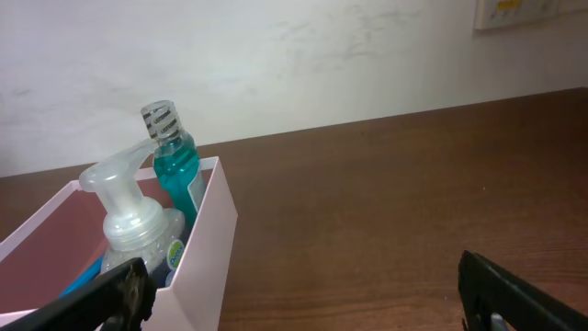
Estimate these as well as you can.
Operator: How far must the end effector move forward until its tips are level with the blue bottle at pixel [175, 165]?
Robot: about 18.8 cm
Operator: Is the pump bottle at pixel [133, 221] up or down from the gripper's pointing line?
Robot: down
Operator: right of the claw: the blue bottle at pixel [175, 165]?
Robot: no
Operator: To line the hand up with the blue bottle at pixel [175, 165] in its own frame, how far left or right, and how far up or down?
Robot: left by 11.3 cm, down by 4.9 cm
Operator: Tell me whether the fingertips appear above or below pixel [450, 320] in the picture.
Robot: above
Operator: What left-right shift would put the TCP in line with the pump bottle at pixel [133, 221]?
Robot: left by 11.5 cm
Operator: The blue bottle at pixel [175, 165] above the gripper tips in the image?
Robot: yes
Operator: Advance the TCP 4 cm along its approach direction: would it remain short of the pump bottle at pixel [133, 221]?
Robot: yes
